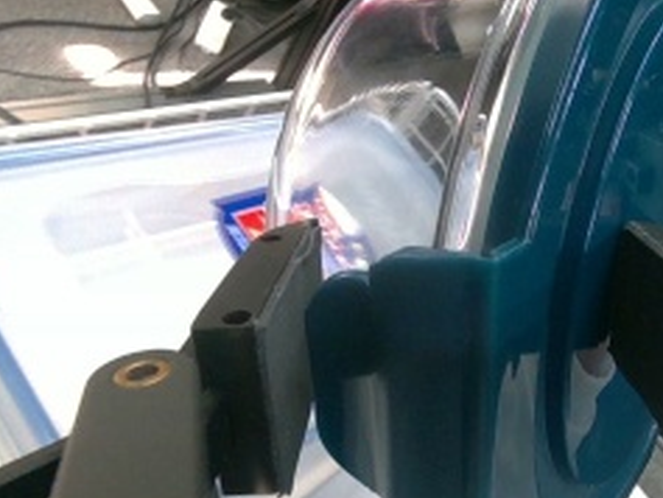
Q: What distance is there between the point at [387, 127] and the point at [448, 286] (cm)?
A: 4.8 centimeters
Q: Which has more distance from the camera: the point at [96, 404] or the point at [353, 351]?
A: The point at [353, 351]
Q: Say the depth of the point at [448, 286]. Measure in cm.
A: 8.4 centimeters
